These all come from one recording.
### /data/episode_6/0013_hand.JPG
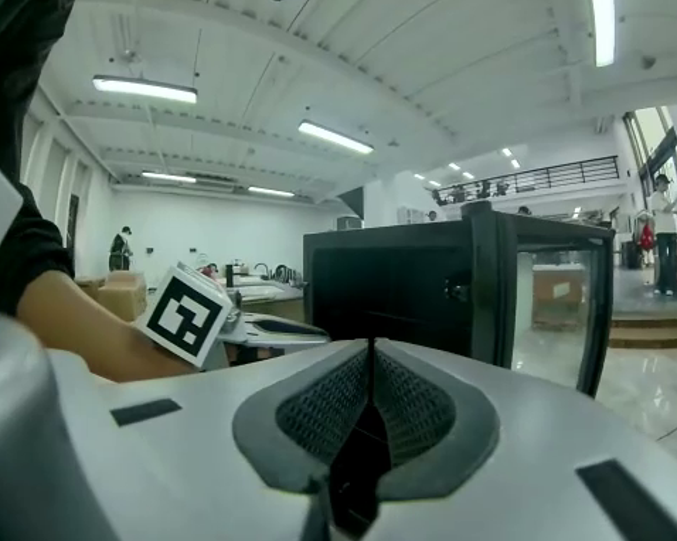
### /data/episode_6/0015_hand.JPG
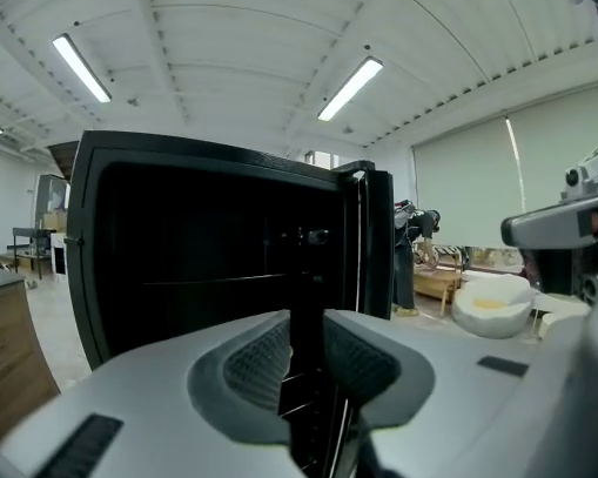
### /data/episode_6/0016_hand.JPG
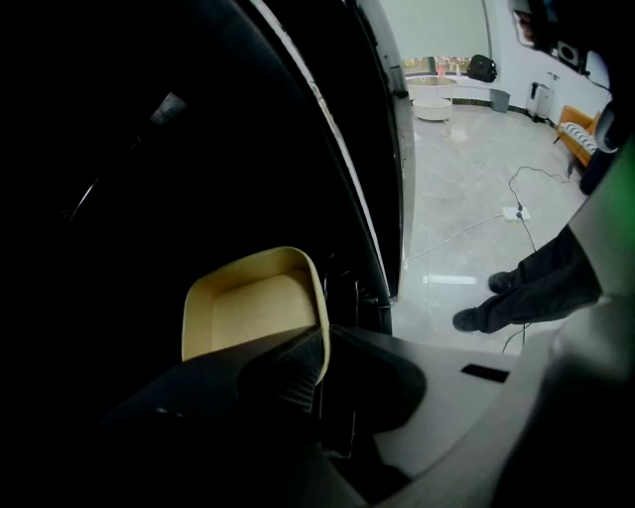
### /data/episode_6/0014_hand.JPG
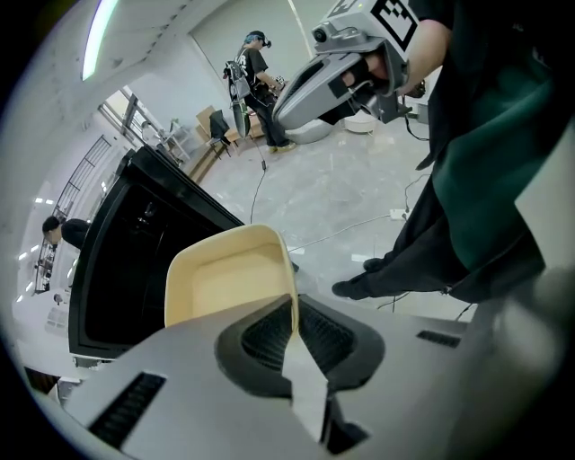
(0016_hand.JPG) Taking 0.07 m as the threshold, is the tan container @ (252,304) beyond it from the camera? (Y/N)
Y.

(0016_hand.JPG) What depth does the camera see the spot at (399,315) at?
0.68 m.

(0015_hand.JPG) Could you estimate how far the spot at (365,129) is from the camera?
2.93 m.

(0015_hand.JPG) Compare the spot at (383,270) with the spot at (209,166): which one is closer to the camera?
The spot at (209,166).

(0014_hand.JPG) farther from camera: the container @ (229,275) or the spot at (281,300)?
The container @ (229,275).

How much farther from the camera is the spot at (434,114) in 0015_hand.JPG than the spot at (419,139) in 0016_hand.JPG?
0.89 m.

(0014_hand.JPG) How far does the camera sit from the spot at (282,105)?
0.12 m.

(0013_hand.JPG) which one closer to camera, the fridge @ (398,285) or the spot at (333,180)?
The fridge @ (398,285).

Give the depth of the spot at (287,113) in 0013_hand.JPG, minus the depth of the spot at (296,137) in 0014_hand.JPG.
0.68 m.

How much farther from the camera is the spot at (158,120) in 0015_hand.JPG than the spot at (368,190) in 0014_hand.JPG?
1.00 m.

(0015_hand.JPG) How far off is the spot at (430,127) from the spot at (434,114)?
0.23 m.

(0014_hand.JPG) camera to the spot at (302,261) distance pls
1.07 m.

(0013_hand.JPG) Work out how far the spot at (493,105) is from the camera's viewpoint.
1.76 m.

